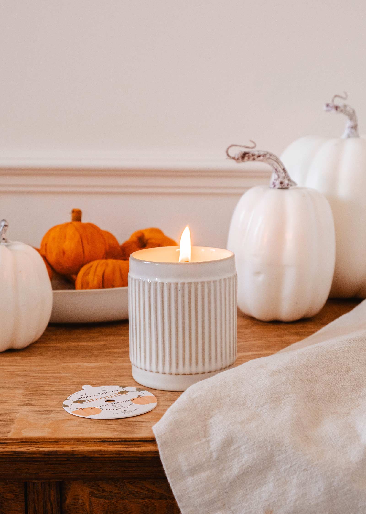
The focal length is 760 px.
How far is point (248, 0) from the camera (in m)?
0.850
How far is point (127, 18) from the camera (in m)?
0.847
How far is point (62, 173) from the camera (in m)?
0.866
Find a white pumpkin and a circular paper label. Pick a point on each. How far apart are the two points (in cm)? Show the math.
White pumpkin: pixel (282, 247), depth ≈ 68.6 cm
Circular paper label: pixel (109, 402), depth ≈ 54.0 cm
Offset across the image ≈ 18.2 cm
Depth offset = 68.6 - 54.0 = 14.6 cm
Total distance = sqrt(offset across the image^2 + depth offset^2) = sqrt(18.2^2 + 14.6^2) = 23.3 cm
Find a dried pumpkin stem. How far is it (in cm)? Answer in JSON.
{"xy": [267, 158], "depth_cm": 69.8}
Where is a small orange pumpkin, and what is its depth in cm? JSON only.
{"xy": [73, 244], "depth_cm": 70.1}
